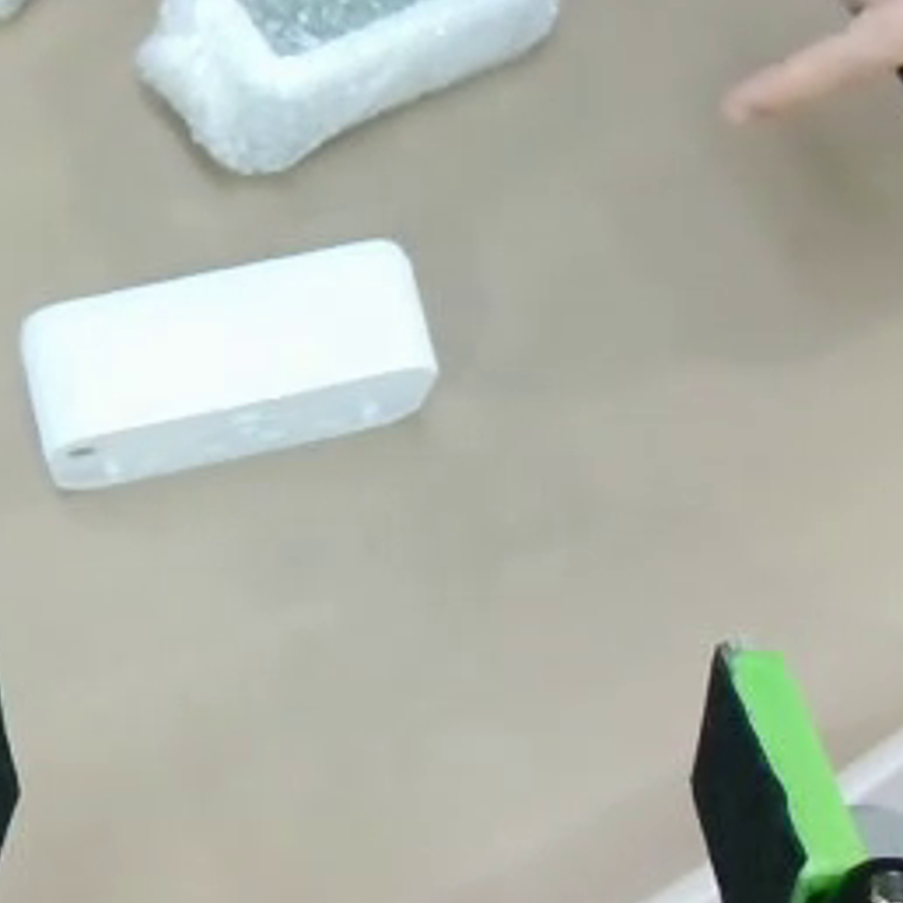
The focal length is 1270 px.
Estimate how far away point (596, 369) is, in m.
0.488
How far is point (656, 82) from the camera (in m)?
0.539
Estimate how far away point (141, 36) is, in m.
0.527
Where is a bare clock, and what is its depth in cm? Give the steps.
Location: (229, 358)
Edge pixels: (33, 405), (424, 324)
Size in pixels = sqrt((424 - 33)^2 + (405 - 324)^2) = 399 px
Physical size: about 12.9 cm
Depth = focal length * physical size / size in pixels = 1270 * 12.9 / 399 = 41.1 cm
